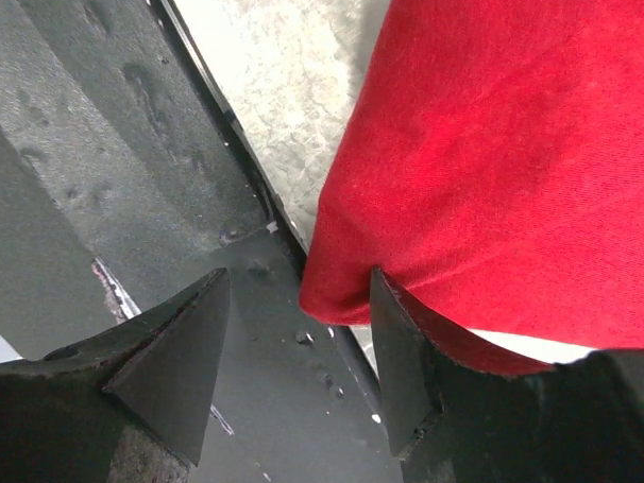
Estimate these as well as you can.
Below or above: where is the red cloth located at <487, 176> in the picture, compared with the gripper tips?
Above.
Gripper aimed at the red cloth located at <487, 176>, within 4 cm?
No.
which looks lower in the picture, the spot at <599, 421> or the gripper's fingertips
The spot at <599, 421>.
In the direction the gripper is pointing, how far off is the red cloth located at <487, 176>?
About 0.017 m.
